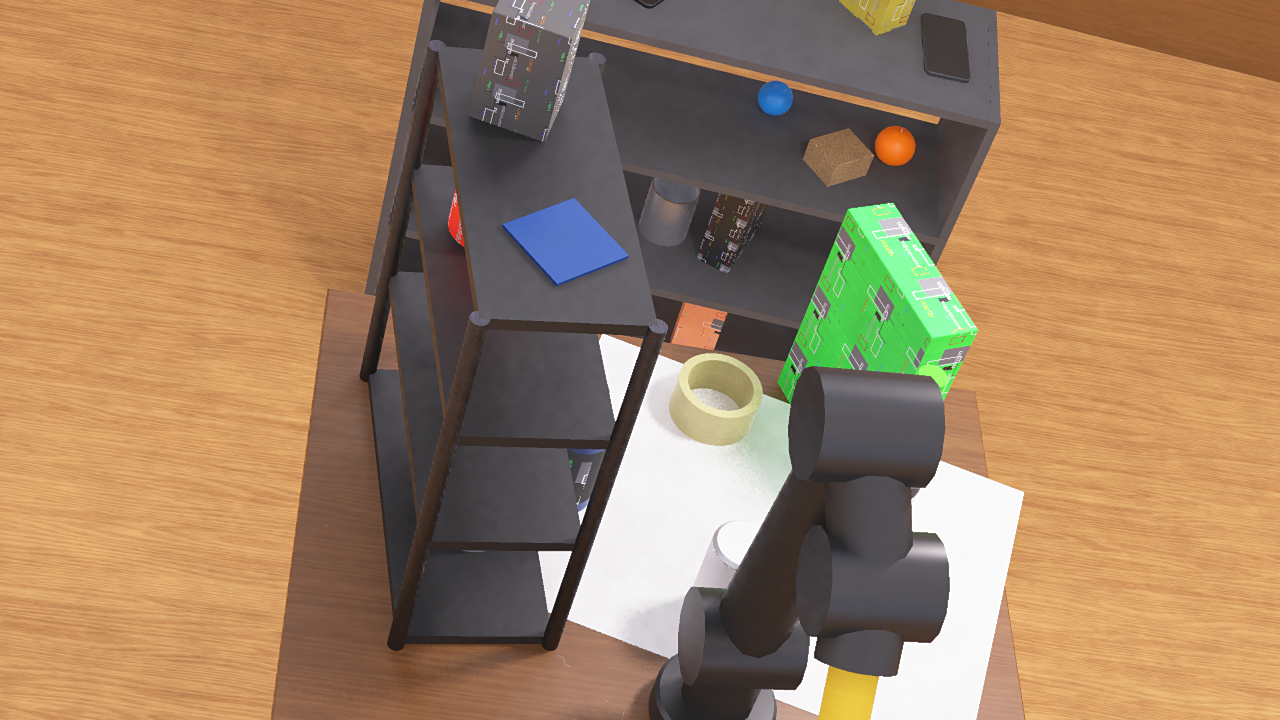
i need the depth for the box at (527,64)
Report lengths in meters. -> 1.96m
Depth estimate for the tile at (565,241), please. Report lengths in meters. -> 1.93m
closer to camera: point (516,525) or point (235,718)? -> point (516,525)
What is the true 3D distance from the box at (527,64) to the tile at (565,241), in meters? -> 0.17m
